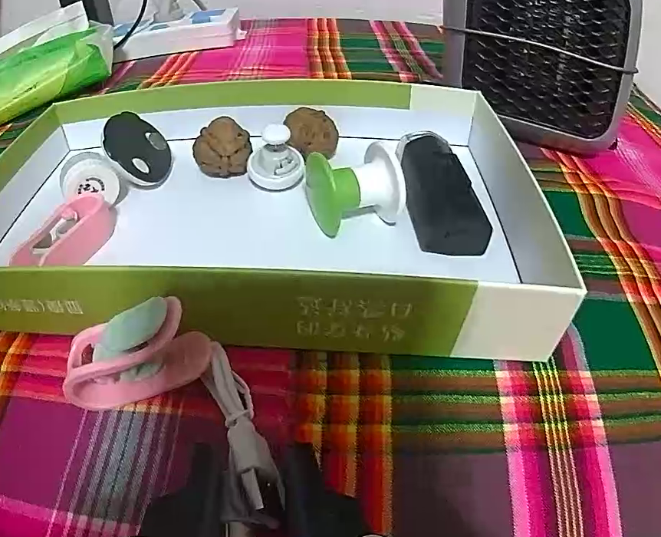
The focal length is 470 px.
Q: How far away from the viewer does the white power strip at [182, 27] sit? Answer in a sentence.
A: The depth of the white power strip at [182, 27] is 38.5 centimeters.
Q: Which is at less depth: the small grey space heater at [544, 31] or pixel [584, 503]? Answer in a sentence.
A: Depth-wise, of the small grey space heater at [544, 31] and pixel [584, 503], the nearer is pixel [584, 503].
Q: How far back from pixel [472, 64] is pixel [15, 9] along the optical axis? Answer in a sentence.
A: With pixel [472, 64] set to zero depth, pixel [15, 9] sits at 23.5 centimeters.
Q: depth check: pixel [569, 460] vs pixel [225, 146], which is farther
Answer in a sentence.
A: Comparing pixel [569, 460] with pixel [225, 146], the object at greater depth is pixel [225, 146].
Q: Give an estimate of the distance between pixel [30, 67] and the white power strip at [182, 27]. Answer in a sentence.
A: A straight line from pixel [30, 67] to the white power strip at [182, 27] would be 14.3 centimeters long.
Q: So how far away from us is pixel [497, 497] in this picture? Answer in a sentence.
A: From the viewpoint of this photo, pixel [497, 497] is 11.7 centimeters away.
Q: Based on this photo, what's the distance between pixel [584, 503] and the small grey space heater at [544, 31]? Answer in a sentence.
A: The distance of pixel [584, 503] from the small grey space heater at [544, 31] is about 22.6 centimeters.
